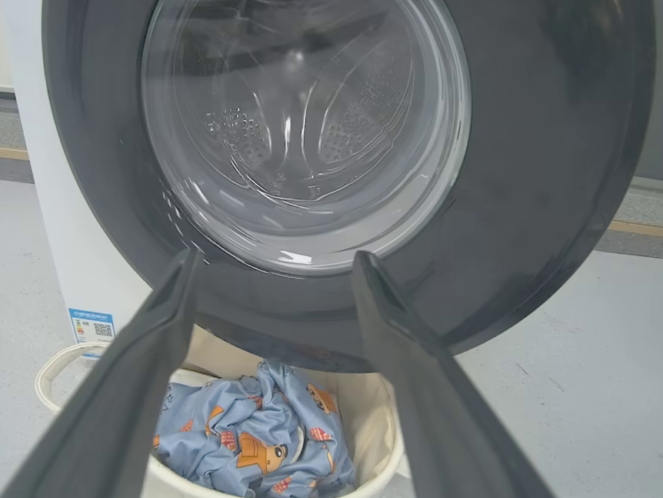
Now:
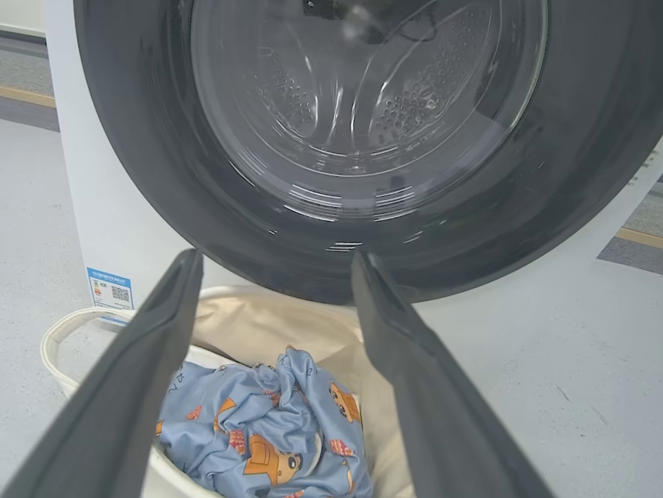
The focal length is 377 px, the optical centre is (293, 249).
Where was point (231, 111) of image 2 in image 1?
[190, 152]
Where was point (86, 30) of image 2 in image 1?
[56, 97]
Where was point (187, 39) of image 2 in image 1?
[145, 95]
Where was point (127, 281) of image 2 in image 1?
[108, 316]
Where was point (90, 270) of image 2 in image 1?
[71, 311]
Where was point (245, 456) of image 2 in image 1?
[236, 452]
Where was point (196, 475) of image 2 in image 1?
[195, 478]
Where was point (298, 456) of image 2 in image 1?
[283, 446]
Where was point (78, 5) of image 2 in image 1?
[47, 76]
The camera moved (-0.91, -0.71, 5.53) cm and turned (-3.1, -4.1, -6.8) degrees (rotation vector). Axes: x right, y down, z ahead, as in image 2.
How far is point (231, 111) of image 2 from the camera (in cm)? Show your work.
Same point in image 1: (190, 152)
Lens distortion: small
Without the rotation = (190, 152) rotated by (3.1, 4.1, 6.8) degrees = (230, 122)
Parallax in y = 122 − 111 = 11 px
Pixels from centre = 122 − 249 = -127 px
Depth = (focal length × move down − pixels from centre × move ahead) ÷ parallax = (377 × (-0.71) − (-127) × 5.53) ÷ 11 = (-267.67 − (-702.31)) ÷ 11 = 434.64 ÷ 11 = 39.5 cm
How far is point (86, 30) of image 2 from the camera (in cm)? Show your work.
Same point in image 1: (56, 97)
Lens distortion: too large to triangulate
Estimated depth ≈ 32.2 cm
